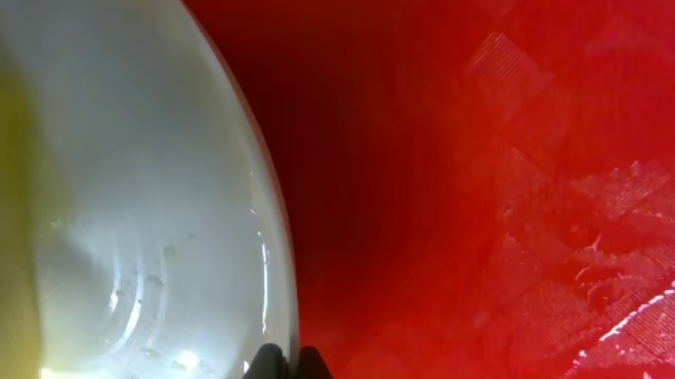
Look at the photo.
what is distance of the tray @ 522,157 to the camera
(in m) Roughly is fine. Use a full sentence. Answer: Seen from the camera, the tray @ 522,157 lies at a depth of 0.09 m.
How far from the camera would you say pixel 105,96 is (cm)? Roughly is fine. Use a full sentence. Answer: Relative to the camera, pixel 105,96 sits at a depth of 10 cm.
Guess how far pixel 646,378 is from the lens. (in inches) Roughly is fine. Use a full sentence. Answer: The z-distance from the camera to pixel 646,378 is 4 in.
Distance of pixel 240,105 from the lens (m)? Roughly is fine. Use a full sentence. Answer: The camera sees pixel 240,105 at a depth of 0.10 m.
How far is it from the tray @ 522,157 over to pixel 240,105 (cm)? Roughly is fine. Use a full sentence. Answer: Between the tray @ 522,157 and pixel 240,105, the distance is 6 cm.
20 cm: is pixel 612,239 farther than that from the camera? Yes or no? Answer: No
